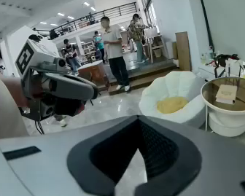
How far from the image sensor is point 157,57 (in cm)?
345.8

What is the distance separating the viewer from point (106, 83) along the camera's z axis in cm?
300.6

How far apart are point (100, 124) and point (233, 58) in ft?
5.790

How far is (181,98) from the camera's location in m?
1.377

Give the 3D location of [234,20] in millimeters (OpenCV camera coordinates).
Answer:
(1423, -872, 727)

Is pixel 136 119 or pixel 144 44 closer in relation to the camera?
pixel 136 119

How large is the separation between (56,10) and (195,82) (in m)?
3.716

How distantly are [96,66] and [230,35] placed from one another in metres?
2.787

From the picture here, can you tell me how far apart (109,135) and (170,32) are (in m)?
3.311

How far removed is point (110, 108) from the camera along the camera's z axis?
88.81 inches

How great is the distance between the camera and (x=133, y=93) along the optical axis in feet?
8.054

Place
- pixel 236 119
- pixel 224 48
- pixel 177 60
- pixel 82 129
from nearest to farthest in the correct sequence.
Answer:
pixel 82 129 < pixel 236 119 < pixel 224 48 < pixel 177 60

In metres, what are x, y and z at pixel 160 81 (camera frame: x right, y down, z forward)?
(0.565, -0.226, 1.603)

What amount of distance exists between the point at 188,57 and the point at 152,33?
1.512 m

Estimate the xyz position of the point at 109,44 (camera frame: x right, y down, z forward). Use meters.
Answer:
(-0.286, -1.053, 2.063)

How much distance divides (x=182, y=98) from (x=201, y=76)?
1.851ft

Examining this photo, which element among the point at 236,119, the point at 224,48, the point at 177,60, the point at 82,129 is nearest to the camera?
the point at 82,129

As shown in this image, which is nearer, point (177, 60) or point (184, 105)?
point (184, 105)

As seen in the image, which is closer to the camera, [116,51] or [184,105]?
[184,105]

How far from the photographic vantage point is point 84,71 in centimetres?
271.3

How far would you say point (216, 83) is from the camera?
1.015 meters

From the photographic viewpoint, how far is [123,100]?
7.739ft

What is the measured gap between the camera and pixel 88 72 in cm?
267.2
